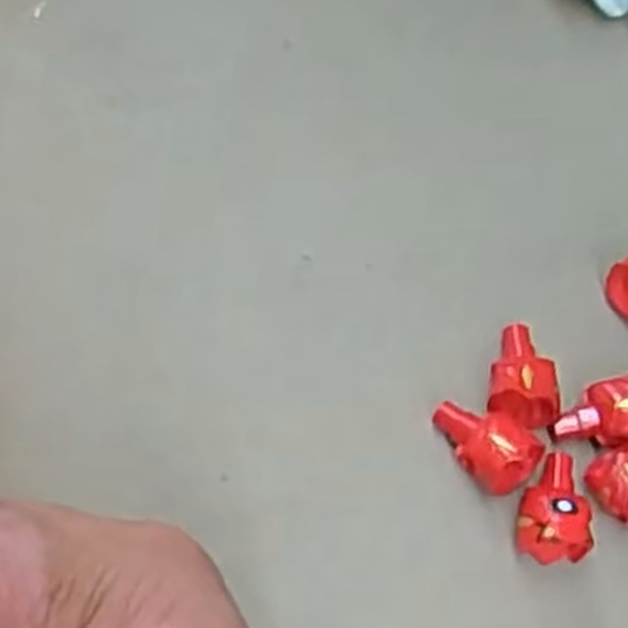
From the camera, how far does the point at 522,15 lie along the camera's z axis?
1.045ft

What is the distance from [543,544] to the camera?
24.4cm

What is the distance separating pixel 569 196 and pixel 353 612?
0.13m

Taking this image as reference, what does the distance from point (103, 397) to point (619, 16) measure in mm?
185

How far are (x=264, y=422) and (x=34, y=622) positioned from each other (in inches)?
4.01

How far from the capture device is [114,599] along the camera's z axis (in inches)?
6.88

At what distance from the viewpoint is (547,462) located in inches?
10.06

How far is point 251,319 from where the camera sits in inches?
10.84

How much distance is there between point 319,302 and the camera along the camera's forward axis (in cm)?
27.7

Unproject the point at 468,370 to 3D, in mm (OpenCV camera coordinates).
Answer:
(39, 14, 270)

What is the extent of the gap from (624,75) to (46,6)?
16.8cm

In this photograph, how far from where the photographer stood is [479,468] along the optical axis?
0.828 feet

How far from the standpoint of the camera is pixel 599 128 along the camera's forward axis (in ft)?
1.00

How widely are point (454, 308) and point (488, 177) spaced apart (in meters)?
0.04

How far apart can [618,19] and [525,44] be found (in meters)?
0.03

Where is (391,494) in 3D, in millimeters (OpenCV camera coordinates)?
(19, 43, 256)

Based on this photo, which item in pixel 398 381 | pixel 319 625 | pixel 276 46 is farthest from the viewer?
pixel 276 46

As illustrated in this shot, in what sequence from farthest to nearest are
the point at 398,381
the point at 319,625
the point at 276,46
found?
the point at 276,46
the point at 398,381
the point at 319,625

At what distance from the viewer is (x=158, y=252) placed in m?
0.28

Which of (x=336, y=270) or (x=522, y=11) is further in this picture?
(x=522, y=11)

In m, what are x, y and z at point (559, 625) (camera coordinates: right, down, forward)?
(0.057, 0.072, 0.245)

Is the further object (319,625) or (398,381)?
(398,381)
